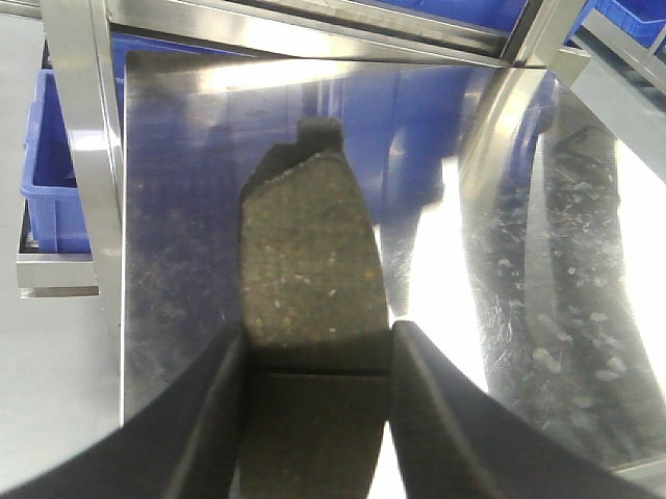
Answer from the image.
How far into the scene is pixel (x=35, y=389), counting from the camera? (in millimeters) Number only.
1054

Pixel (x=231, y=432) to pixel (x=490, y=267), how far? (in millimeters) Number only.
403

Work out how far pixel (x=545, y=185) is from the camera's viewpoint. (in millimeters) Number only.
570

What distance is there between pixel (x=147, y=290) and pixel (x=405, y=262)? (in millimeters) Number only.
213

Give me the depth of pixel (x=200, y=43). (in millimeters) Number only.
617

Figure out the depth difference between pixel (x=147, y=290) and the closer pixel (x=231, y=432)
(in millimeters) Number only.
278

For this image, determine the depth of pixel (x=490, y=267). (in millimeters) Number only.
464

What is the distance between the camera and pixel (x=405, y=262)? (in millimeters) Number only.
446

